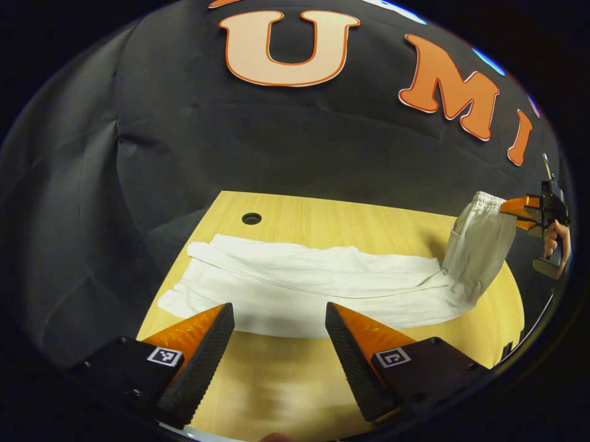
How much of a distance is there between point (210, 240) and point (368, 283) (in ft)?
1.27

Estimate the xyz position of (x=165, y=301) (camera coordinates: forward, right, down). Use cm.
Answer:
(27.7, -23.8, 17.1)

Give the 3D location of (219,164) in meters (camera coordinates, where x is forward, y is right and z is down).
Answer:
(0.547, -0.227, -0.197)

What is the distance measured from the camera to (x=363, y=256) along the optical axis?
44.1cm

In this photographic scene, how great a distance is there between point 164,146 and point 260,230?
39.4 centimetres

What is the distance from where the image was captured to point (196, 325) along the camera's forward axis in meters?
0.10

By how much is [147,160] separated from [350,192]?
62.9 cm

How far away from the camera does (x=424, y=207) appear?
61.0cm

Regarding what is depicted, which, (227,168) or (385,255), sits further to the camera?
(227,168)

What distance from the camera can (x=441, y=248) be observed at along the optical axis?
1.606ft

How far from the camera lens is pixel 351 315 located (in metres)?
0.12

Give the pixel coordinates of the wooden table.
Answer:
(280, 380)

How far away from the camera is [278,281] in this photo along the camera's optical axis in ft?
1.21

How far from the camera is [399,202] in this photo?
611 millimetres

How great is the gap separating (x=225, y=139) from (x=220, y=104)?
11.7cm

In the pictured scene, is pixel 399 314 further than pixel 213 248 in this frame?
No

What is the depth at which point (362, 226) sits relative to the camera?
21.67 inches

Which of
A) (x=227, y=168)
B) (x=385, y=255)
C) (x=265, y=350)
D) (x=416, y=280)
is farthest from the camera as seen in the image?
(x=227, y=168)
